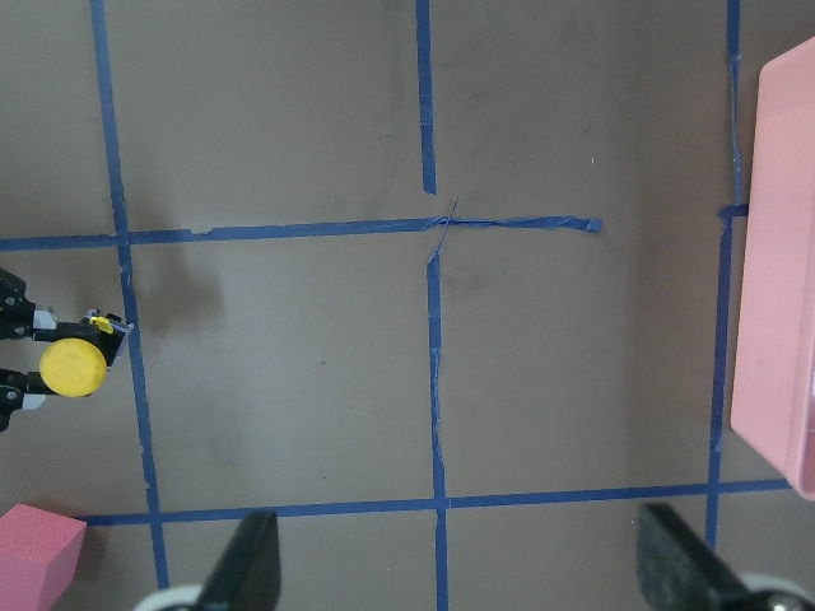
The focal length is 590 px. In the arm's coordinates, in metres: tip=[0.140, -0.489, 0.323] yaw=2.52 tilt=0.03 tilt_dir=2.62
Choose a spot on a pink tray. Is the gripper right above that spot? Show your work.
Pink tray: at (773, 387)
Spot straight below the gripper: (417, 338)
Offset right in the picture ≈ 0.259 m
Offset up in the picture ≈ -0.035 m
Picture right, in the arm's axes = (cos(yaw), sin(yaw)) = (cos(2.52), sin(2.52)) = (-0.813, 0.582)
Picture up, in the arm's axes = (-sin(yaw), cos(yaw)) = (-0.582, -0.813)
Move = offset right * picture right + offset up * picture up = 0.259 * (-0.813, 0.582) + (-0.035) * (-0.582, -0.813) = (-0.190, 0.179) m
Goal = tip + move = (0.140, -0.489) + (-0.190, 0.179) = (-0.050, -0.310) m
Distance to move = sqrt((-0.190)^2 + 0.179^2) = 0.261 m
Lined up (within 0.02 m)? 0.261 >= 0.02, so no
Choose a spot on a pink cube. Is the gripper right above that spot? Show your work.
Pink cube: at (41, 541)
Spot straight below the gripper: (417, 338)
Offset right in the picture ≈ -0.303 m
Offset up in the picture ≈ -0.149 m
Picture right, in the arm's axes = (cos(yaw), sin(yaw)) = (cos(2.52), sin(2.52)) = (-0.813, 0.582)
Picture up, in the arm's axes = (-sin(yaw), cos(yaw)) = (-0.582, -0.813)
Move = offset right * picture right + offset up * picture up = -0.303 * (-0.813, 0.582) + (-0.149) * (-0.582, -0.813) = (0.333, -0.055) m
Goal = tip + move = (0.140, -0.489) + (0.333, -0.055) = (0.473, -0.544) m
Distance to move = sqrt(0.333^2 + (-0.055)^2) = 0.338 m
Lined up (within 0.02 m)? 0.338 >= 0.02, so no
